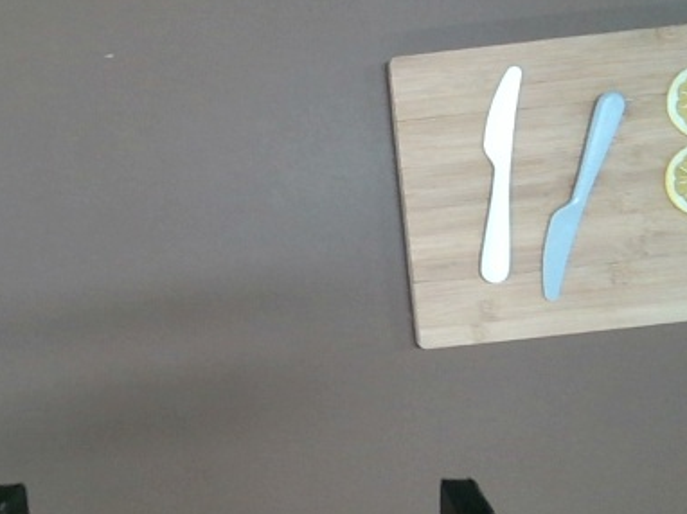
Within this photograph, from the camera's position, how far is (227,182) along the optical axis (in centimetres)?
57.1

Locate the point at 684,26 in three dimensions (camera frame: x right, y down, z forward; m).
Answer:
(0.273, -0.186, 0.578)

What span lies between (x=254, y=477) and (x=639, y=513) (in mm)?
326

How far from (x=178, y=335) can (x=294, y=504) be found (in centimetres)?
17.3

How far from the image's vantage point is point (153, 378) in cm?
57.6

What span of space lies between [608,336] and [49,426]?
1.561 feet

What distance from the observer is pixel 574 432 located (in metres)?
0.603

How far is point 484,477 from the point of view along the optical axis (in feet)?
1.970

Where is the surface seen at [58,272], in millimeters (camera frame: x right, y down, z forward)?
(-239, 13, 565)

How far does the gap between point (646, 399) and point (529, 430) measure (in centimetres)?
10.1

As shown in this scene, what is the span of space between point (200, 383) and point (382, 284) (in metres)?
0.173

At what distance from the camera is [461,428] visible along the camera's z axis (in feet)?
1.958

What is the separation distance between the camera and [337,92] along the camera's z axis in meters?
0.572

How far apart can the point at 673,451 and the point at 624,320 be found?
12.3 cm

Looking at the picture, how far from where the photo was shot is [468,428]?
1.959 ft

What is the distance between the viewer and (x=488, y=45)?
57.9cm

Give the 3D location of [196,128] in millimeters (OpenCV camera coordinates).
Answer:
(-122, -107, 566)

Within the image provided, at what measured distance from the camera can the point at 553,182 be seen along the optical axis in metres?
0.574
